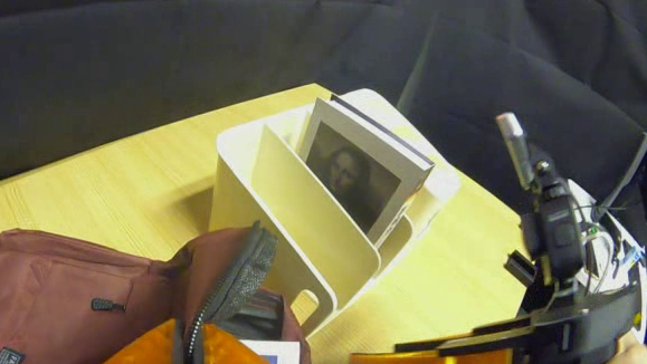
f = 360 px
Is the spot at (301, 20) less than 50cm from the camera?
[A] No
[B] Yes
[A]
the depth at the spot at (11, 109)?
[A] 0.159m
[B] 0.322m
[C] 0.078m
[B]
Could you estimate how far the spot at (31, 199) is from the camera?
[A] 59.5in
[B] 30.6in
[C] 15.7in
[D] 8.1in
[C]
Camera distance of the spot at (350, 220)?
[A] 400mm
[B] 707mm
[A]
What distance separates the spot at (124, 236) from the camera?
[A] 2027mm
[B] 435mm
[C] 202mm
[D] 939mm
[B]
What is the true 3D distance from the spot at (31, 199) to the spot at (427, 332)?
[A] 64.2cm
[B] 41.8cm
[A]
